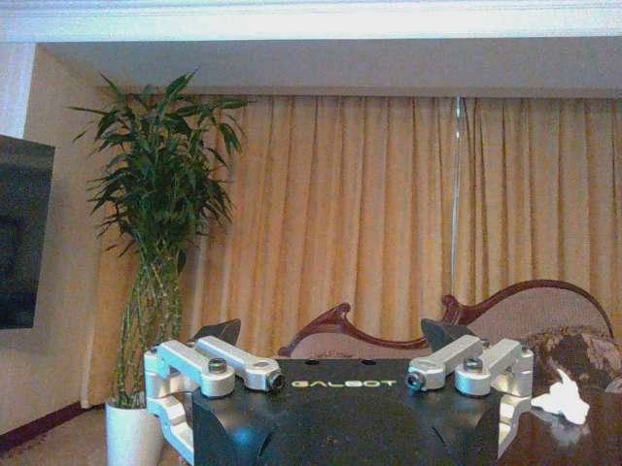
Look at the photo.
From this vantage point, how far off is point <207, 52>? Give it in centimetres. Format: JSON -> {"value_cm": 217.8}
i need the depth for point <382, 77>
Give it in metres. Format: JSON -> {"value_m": 2.395}
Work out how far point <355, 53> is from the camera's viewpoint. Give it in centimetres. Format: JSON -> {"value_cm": 212.5}
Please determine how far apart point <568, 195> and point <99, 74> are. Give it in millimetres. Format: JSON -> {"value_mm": 3228}
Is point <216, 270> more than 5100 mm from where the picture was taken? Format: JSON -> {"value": false}
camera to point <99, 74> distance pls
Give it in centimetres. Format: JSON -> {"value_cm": 249.8}
